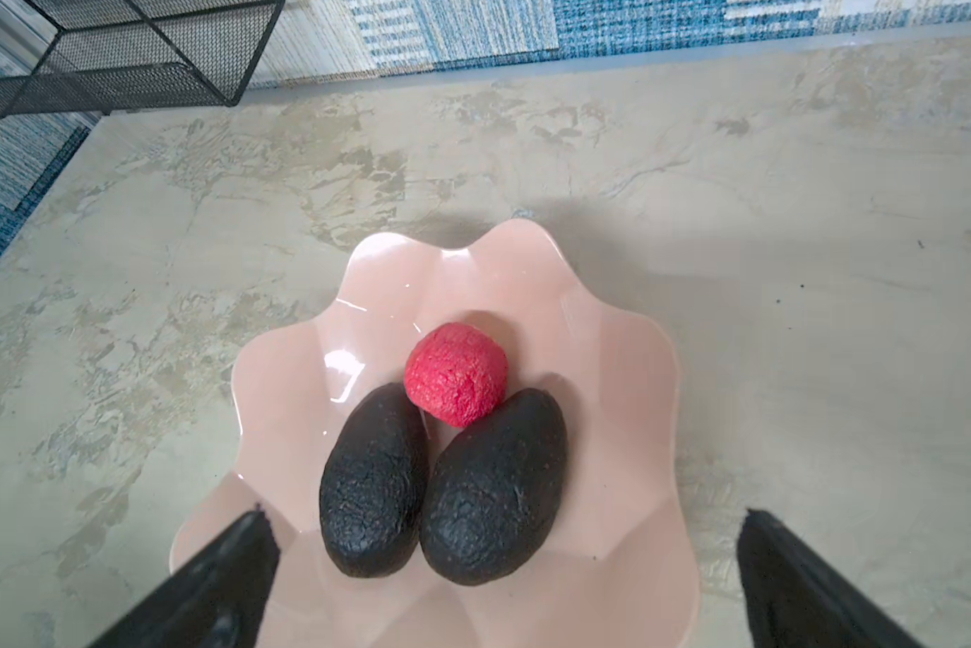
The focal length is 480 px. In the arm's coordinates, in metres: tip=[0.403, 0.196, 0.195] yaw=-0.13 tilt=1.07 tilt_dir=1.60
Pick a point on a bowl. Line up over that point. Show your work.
Bowl: pixel (577, 624)
Where the gripper would land: (590, 578)
Gap right in the picture: about -0.006 m
Gap up in the picture: about -0.016 m
Picture right, in the arm's axes = (cos(yaw), sin(yaw)) = (cos(-0.13), sin(-0.13)) = (0.992, -0.130)
Picture up, in the arm's axes = (-sin(yaw), cos(yaw)) = (0.130, 0.992)
Move = gap right * picture right + gap up * picture up = -0.006 * (0.992, -0.130) + (-0.016) * (0.130, 0.992) = (-0.008, -0.015) m
New position = tip + move = (0.403, 0.196) + (-0.008, -0.015) = (0.395, 0.181) m
Distance to move = sqrt((-0.008)^2 + (-0.015)^2) = 0.017 m
Lined up before the move (within 0.02 m)? 0.017 < 0.02, so yes
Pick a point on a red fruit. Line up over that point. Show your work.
Red fruit: pixel (459, 362)
Where the gripper would land: (590, 578)
Gap right in the picture: about -0.054 m
Gap up in the picture: about 0.089 m
Picture right, in the arm's axes = (cos(yaw), sin(yaw)) = (cos(-0.13), sin(-0.13)) = (0.992, -0.130)
Picture up, in the arm's axes = (-sin(yaw), cos(yaw)) = (0.130, 0.992)
Move = gap right * picture right + gap up * picture up = -0.054 * (0.992, -0.130) + 0.089 * (0.130, 0.992) = (-0.042, 0.095) m
New position = tip + move = (0.403, 0.196) + (-0.042, 0.095) = (0.361, 0.291) m
Distance to move = sqrt((-0.042)^2 + 0.095^2) = 0.104 m
Lined up before the move (within 0.02 m)? 0.104 >= 0.02, so no
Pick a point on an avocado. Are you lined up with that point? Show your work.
Avocado: pixel (496, 482)
Where the gripper would land: (590, 578)
Gap right in the picture: about -0.035 m
Gap up in the picture: about 0.034 m
Picture right, in the arm's axes = (cos(yaw), sin(yaw)) = (cos(-0.13), sin(-0.13)) = (0.992, -0.130)
Picture up, in the arm's axes = (-sin(yaw), cos(yaw)) = (0.130, 0.992)
Move = gap right * picture right + gap up * picture up = -0.035 * (0.992, -0.130) + 0.034 * (0.130, 0.992) = (-0.030, 0.038) m
New position = tip + move = (0.403, 0.196) + (-0.030, 0.038) = (0.373, 0.234) m
Distance to move = sqrt((-0.030)^2 + 0.038^2) = 0.048 m
Lined up (within 0.02 m)? 0.048 >= 0.02, so no
